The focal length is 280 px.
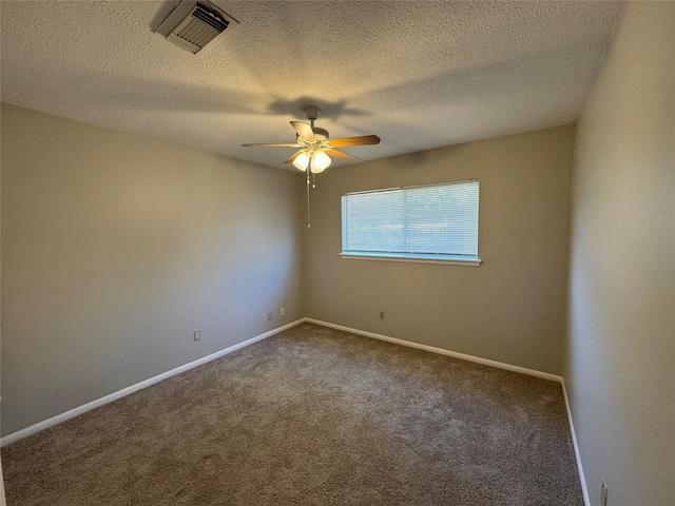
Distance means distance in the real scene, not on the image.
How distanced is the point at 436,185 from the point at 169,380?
142 inches

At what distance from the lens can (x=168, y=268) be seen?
116 inches

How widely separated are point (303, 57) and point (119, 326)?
2.74 m

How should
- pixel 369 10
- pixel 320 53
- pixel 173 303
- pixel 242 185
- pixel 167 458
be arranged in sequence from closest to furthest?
pixel 369 10, pixel 320 53, pixel 167 458, pixel 173 303, pixel 242 185

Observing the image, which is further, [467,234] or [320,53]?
[467,234]

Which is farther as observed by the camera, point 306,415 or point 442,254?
point 442,254

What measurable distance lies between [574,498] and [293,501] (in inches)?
61.6

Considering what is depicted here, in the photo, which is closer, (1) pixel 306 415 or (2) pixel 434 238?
(1) pixel 306 415

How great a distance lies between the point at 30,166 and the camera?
208 centimetres

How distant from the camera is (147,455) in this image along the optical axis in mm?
1901

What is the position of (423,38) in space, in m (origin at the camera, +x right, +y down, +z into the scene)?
(0.43, -1.07, 1.40)

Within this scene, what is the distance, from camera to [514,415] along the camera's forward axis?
7.43 feet

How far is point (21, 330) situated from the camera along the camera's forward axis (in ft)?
6.85

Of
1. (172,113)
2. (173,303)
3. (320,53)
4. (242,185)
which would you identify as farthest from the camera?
(242,185)

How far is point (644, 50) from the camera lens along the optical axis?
3.21 ft

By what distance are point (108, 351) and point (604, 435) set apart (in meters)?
3.52

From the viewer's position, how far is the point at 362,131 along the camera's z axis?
2691 millimetres

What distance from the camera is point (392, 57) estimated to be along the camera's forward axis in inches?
60.7

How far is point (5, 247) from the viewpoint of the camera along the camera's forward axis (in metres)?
2.00

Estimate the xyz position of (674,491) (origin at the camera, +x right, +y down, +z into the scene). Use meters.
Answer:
(0.83, 0.59, 0.70)

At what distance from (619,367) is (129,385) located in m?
3.56

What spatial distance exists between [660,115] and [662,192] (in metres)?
0.24

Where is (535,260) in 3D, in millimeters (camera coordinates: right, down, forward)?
(1955, 78, 2781)
